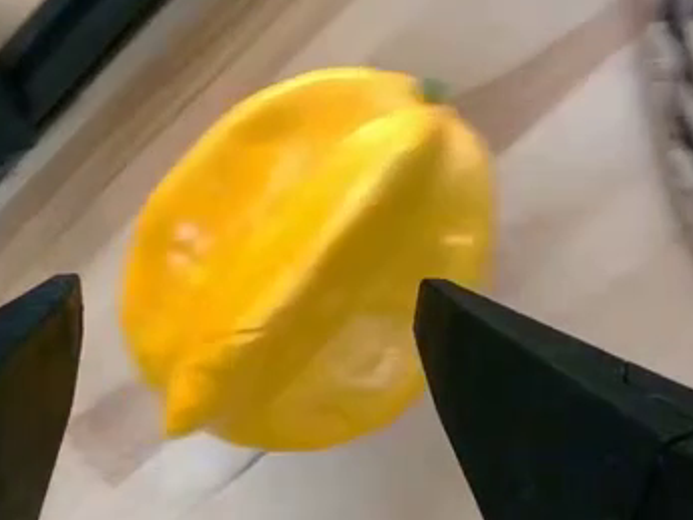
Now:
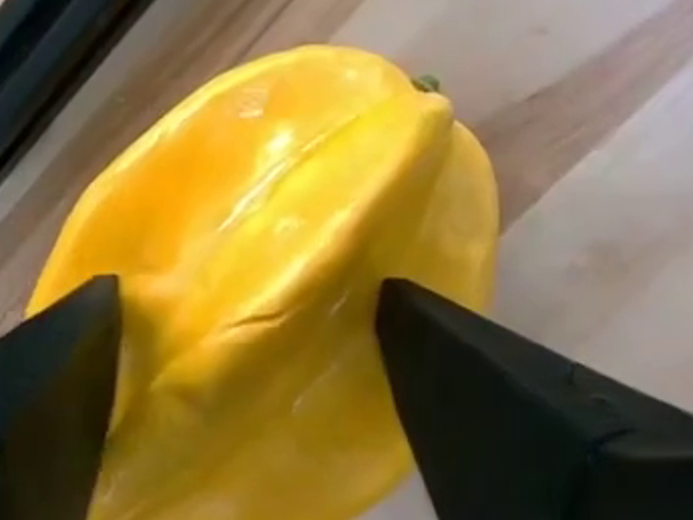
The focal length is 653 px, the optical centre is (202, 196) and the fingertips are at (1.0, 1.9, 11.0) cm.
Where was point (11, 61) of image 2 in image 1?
[56, 38]
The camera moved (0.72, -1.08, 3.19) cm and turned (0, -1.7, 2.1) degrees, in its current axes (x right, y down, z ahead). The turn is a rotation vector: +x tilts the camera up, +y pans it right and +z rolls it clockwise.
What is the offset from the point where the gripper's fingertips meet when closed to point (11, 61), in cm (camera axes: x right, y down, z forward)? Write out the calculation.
In image 1: (56, 38)
Lens distortion: small
Without the rotation = (56, 38) rotated by (0, 1.7, -2.1) degrees = (71, 44)
Shift in x = 71 - 11 = 60 px
Pixels from centre = 71 - 202 = -131 px
Depth = (focal length * move right - pixels from centre * move ahead) / shift = (653 * 0.72 - (-131) * 3.19) / 60 = (470.16 - (-417.89)) / 60 = 888.05 / 60 = 14.8 cm
Right of the camera = (x - centre x) * depth / focal length = (11 - 202) * 14.8 / 653 = -4.3 cm
Down from the camera = (y - centre y) * depth / focal length = (61 - 196) * 14.8 / 653 = -3.1 cm
Offset = (right, down, depth) - fingertips = (-4.3, -3.1, 14.8) - (1.0, 1.9, 11.0) = (-5.3, -5.0, 3.8) cm
Would closing now pinch that exact spot? no
